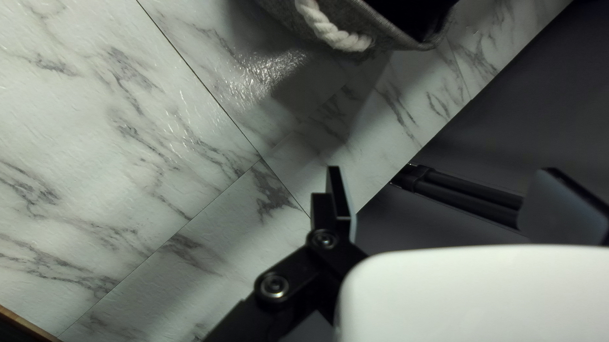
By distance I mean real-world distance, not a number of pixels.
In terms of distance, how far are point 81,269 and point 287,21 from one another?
0.321 m

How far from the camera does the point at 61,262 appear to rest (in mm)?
322

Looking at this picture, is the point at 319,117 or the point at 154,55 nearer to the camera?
the point at 154,55

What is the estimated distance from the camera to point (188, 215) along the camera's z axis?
1.200 ft

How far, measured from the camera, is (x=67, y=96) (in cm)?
29.5

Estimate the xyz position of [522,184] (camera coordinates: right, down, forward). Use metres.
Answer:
(0.263, 0.014, 0.385)

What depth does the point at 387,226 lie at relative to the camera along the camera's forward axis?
447 mm

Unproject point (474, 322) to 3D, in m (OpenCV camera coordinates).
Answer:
(0.034, 0.028, 0.063)

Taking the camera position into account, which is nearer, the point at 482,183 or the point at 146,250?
the point at 146,250

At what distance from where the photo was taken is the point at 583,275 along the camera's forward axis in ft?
0.238

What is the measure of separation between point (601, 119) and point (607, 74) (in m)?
0.085

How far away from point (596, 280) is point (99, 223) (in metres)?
0.365

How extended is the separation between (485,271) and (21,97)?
0.354 metres

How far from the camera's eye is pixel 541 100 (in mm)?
453

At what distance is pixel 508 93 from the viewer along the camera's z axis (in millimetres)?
497

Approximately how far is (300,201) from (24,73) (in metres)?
0.300

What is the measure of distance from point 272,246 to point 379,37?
0.268 meters

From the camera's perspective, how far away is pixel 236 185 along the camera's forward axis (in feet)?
1.252

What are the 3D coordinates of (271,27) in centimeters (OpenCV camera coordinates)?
(-2.6, -15.6, 35.8)

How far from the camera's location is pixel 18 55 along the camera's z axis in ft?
0.901

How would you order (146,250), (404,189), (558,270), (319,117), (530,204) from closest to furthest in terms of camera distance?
(558,270)
(530,204)
(146,250)
(319,117)
(404,189)

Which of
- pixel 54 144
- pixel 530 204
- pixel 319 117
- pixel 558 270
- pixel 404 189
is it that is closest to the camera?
pixel 558 270

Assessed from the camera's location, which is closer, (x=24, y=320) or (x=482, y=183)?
(x=24, y=320)
